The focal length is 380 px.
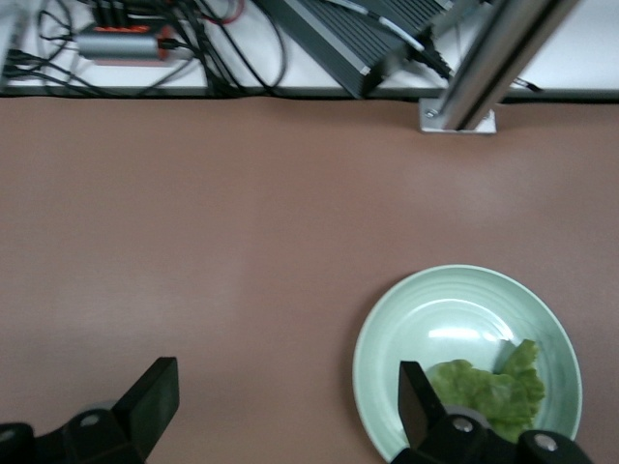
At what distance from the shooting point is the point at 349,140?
0.410 meters

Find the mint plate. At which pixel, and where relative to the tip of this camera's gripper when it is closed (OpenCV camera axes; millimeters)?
(387,330), offset (80, 26, 187)

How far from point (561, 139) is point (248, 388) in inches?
16.55

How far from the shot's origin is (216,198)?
1.291 ft

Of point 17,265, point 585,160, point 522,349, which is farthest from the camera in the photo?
point 585,160

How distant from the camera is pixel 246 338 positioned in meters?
0.357

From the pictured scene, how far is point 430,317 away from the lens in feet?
1.171

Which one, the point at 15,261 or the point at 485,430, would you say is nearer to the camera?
the point at 485,430

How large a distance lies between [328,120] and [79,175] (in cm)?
27.7

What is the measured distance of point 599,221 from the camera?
1.264 feet

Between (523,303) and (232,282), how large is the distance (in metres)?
0.278

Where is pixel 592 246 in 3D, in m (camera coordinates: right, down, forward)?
(0.286, 0.010, 0.379)

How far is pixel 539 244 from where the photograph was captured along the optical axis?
1.245 feet

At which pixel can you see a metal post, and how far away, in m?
[464, 106], 0.364 m

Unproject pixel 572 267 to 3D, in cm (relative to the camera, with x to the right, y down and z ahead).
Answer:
(26.1, 3.1, 37.4)

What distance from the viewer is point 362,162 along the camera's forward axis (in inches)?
15.88

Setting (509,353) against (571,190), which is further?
(571,190)

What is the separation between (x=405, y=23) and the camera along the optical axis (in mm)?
382

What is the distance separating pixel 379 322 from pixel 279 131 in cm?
22.8
